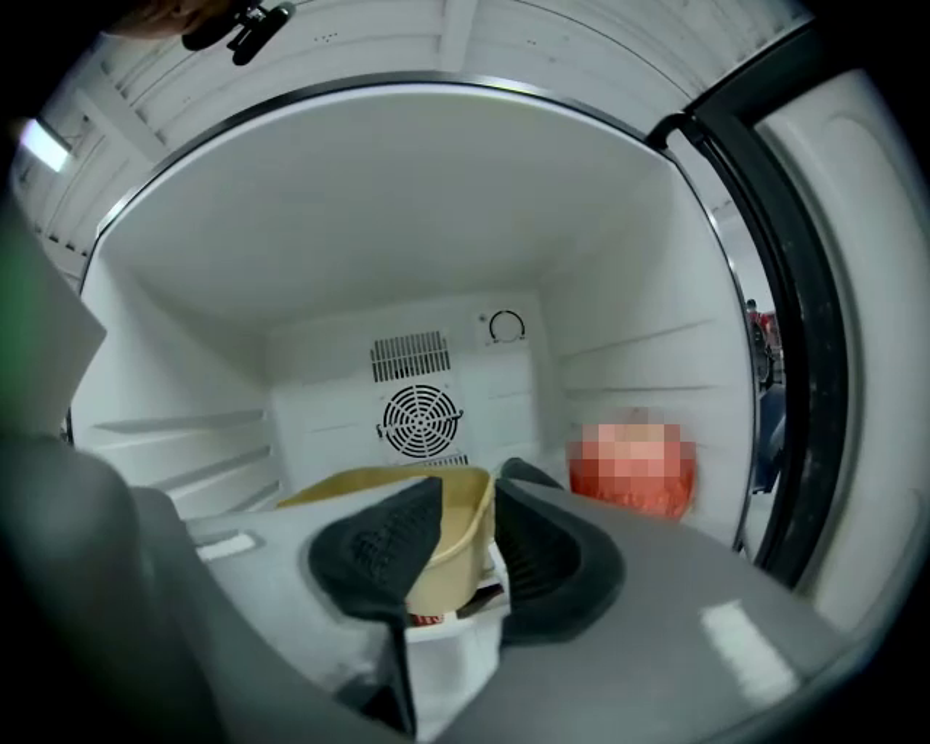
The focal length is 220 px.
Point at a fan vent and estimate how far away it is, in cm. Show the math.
Location: (414, 417)
Endpoints: (389, 399), (449, 442)
Apparent span = sqrt((449 - 389)**2 + (442 - 399)**2) = 74 px
Physical span ~ 8.4 cm
Distance = focal length * physical span / apparent span = 220 * 8.4 / 74 = 25.0 cm
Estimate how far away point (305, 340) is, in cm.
22.7
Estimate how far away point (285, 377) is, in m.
0.218
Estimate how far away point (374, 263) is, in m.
0.164
